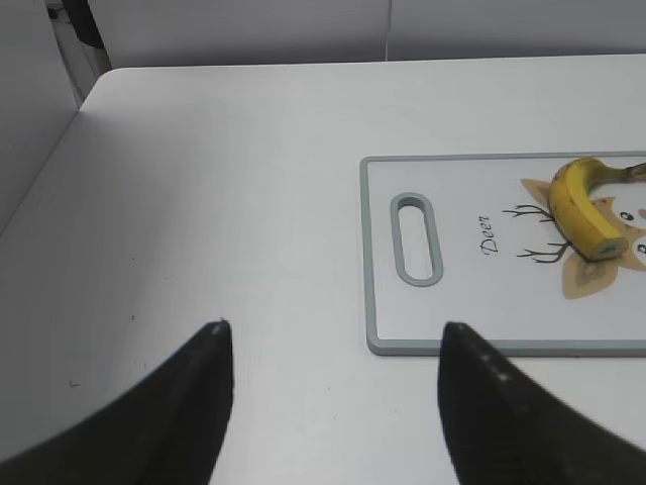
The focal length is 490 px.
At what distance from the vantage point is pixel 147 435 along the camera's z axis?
0.073m

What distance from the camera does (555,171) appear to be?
19.78 inches

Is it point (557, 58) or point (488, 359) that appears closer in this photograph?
point (488, 359)

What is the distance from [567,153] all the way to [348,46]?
0.338 m

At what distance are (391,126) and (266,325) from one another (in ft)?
0.949

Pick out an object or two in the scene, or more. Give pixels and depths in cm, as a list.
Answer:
- board (473, 298): 40.6 cm

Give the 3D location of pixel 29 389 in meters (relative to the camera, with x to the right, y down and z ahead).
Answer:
(-0.223, 0.123, 0.377)

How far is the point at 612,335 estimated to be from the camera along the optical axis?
0.379 meters

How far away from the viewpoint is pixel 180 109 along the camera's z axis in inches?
24.57

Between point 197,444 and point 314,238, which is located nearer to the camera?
point 197,444

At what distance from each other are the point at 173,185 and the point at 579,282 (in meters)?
0.398

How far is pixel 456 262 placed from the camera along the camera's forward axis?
16.98 inches

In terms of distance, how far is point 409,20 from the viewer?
26.67 inches

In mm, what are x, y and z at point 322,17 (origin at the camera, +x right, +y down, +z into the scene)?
(-3, -284, 676)

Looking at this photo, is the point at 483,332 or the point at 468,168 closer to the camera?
the point at 483,332

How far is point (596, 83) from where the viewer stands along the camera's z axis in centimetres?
61.4

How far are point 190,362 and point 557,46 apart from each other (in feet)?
2.411

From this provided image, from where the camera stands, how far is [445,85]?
2.065 feet
